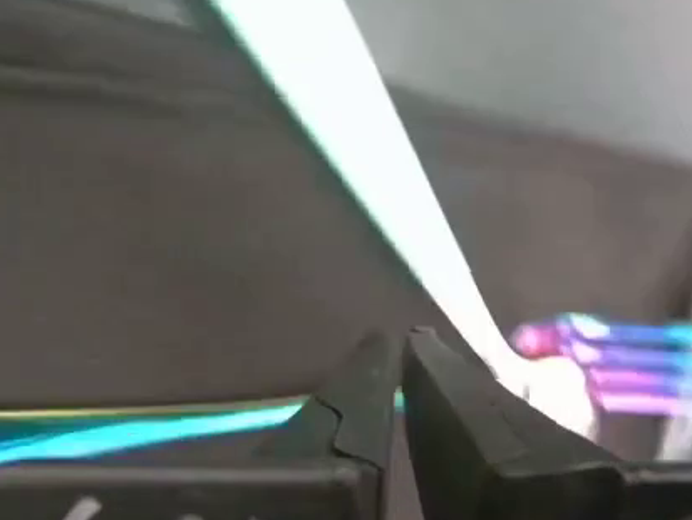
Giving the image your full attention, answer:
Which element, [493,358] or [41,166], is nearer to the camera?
[41,166]

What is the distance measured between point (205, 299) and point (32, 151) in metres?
0.041

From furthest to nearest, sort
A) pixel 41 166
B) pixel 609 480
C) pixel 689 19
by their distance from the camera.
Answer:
1. pixel 689 19
2. pixel 41 166
3. pixel 609 480

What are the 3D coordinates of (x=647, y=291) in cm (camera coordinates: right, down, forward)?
(8.5, 0.9, 15.3)

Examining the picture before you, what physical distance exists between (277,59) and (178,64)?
0.062ft

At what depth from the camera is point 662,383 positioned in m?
0.162

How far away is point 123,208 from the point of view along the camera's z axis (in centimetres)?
10.2

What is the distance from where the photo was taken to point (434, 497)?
3.16 inches

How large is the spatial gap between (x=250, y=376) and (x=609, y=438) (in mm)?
108

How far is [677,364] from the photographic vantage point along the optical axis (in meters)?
0.163

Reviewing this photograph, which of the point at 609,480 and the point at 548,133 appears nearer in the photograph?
the point at 609,480

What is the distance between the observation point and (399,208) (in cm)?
12.2

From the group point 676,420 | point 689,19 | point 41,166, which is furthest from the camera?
point 676,420

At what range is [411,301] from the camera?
127mm

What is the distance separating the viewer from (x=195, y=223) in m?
0.107

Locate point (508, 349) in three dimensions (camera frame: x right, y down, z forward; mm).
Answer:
(42, 23, 140)

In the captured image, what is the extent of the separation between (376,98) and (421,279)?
0.042 metres

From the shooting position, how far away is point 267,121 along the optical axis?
10.8 cm

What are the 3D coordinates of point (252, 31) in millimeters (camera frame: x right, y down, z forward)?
(-18, -44, 104)

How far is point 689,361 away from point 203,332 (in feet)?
0.474

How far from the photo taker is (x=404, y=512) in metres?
0.135

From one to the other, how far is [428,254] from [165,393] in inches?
2.56

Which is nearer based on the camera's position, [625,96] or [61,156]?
[61,156]
